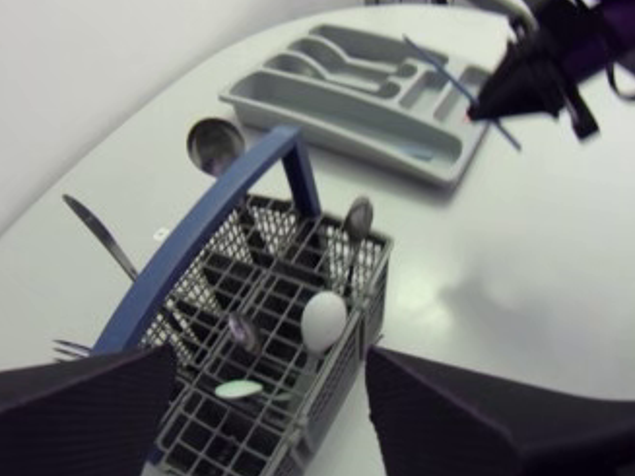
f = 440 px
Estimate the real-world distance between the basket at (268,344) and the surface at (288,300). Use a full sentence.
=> The distance from the basket at (268,344) to the surface at (288,300) is 35 mm.
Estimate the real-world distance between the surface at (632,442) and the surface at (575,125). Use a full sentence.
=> The distance from the surface at (632,442) to the surface at (575,125) is 313 mm.
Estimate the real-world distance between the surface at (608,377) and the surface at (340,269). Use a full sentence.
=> The distance from the surface at (608,377) to the surface at (340,269) is 294 mm.
